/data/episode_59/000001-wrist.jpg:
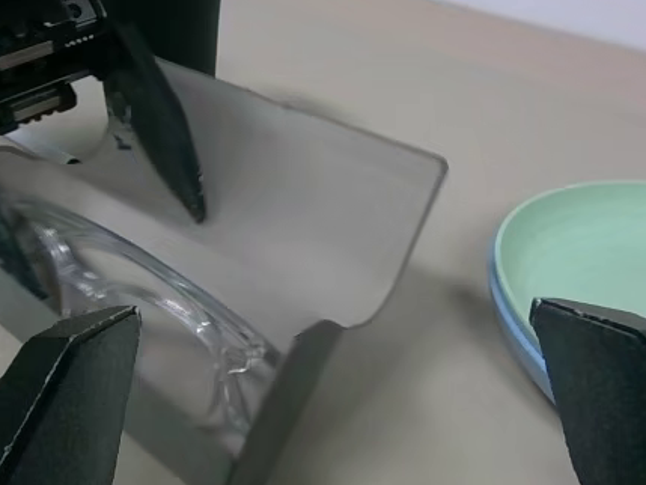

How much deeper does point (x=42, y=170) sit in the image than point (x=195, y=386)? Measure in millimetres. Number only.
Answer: 54
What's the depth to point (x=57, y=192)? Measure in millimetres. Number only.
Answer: 216
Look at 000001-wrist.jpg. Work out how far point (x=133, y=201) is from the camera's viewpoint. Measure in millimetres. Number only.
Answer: 223
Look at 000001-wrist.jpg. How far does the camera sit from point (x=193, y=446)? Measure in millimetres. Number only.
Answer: 159
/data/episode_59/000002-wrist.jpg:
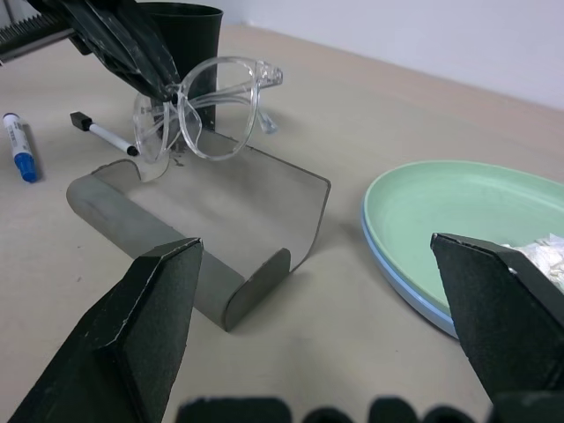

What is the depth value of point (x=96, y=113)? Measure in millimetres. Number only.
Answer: 367
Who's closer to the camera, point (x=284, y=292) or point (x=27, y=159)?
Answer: point (x=284, y=292)
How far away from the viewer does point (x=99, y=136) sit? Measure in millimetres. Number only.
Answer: 325
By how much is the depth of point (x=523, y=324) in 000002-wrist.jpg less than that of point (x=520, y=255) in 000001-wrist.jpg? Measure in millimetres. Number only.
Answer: 181
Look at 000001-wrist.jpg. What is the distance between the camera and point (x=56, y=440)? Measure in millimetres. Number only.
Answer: 66
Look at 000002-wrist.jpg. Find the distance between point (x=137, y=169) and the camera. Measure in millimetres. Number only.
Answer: 274
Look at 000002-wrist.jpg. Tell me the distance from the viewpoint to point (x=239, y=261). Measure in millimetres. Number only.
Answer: 212
